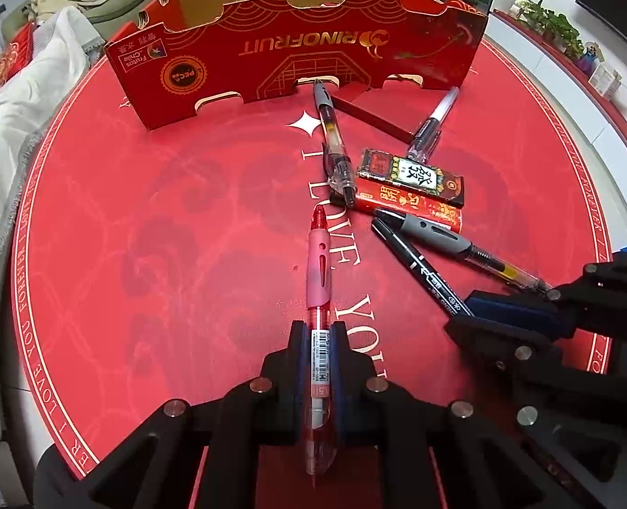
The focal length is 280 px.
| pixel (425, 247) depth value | 14.3 cm |
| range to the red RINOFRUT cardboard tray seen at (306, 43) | 15.2 cm |
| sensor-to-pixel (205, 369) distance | 11.8 cm |
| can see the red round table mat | yes |
